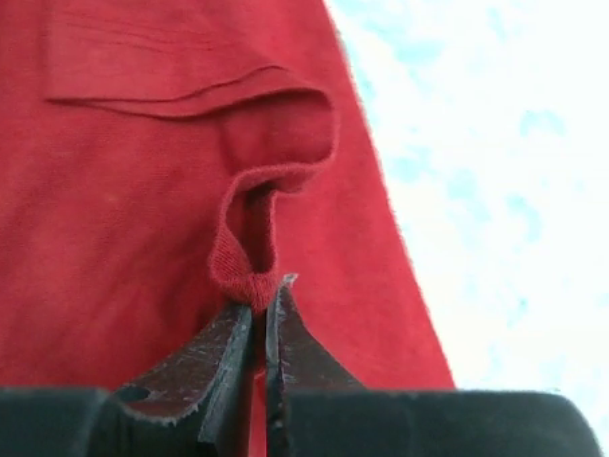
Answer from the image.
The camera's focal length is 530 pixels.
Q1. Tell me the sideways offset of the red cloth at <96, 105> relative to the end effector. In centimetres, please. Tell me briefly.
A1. Maybe 5.2 cm to the left.

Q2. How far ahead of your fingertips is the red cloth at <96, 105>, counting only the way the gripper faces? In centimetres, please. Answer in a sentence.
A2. I'd say 5.2 cm.

